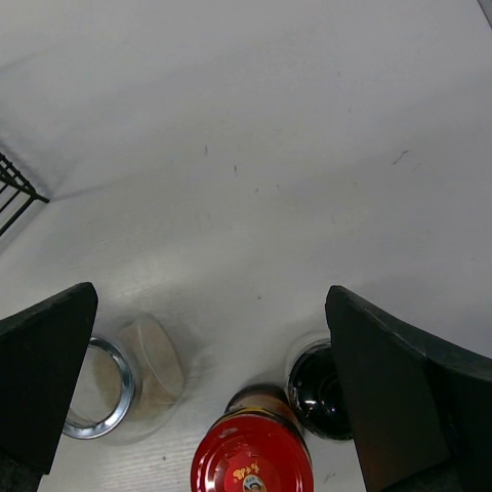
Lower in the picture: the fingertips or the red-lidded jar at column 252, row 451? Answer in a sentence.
In the picture, the red-lidded jar at column 252, row 451 appears lower than the fingertips.

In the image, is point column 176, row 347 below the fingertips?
Yes.

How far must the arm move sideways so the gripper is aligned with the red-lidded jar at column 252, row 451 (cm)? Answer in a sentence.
The off-center distance of the red-lidded jar at column 252, row 451 from the gripper centerline is 2.1 centimetres to the right.

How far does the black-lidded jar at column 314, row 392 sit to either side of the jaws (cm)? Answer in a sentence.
To be in line with the black-lidded jar at column 314, row 392, the fingertips should slide 5.8 centimetres to the right.

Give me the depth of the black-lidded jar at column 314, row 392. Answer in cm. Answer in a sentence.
The range from the camera to the black-lidded jar at column 314, row 392 is 23.4 centimetres.

